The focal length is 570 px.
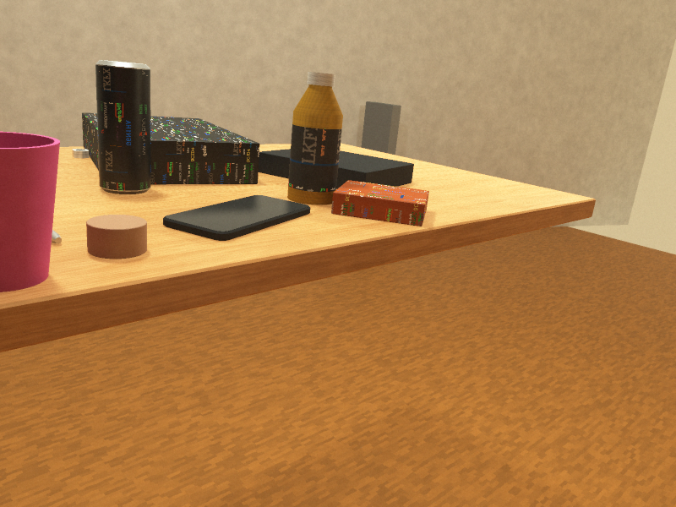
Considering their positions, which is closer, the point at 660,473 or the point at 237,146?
the point at 237,146

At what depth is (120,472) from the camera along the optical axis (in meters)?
1.50

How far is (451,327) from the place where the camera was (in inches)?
102.79

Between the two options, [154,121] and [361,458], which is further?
[361,458]

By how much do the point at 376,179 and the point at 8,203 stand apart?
0.49m

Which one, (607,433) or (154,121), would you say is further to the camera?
(607,433)

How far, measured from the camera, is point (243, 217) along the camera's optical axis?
52.6cm

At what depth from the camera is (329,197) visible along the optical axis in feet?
2.13

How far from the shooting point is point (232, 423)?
1.75 metres

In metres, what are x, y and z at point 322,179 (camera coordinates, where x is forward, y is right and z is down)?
(0.635, -0.018, -0.083)

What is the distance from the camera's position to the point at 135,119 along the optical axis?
0.58 m

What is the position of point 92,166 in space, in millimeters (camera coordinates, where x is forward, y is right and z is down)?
(730, -317, -112)

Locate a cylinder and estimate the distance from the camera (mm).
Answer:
[117, 236], 407 mm

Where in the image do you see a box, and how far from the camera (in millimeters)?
(189, 151), 671 millimeters

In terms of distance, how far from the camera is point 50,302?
34.0cm

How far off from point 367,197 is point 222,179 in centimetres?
20.7

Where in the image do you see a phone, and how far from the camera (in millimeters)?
[236, 217], 524 millimeters

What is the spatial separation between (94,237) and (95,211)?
133mm

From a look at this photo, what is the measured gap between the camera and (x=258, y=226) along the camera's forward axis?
0.52 meters

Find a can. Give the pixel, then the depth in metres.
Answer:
(123, 127), 0.578 metres

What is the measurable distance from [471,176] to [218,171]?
46.3cm
